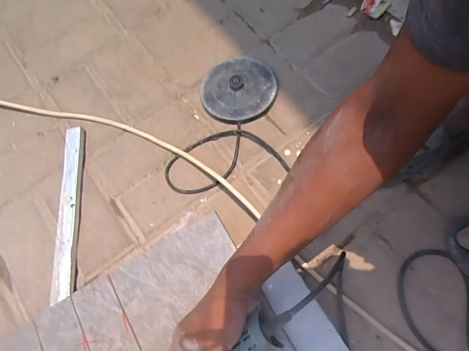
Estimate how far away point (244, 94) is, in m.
0.624
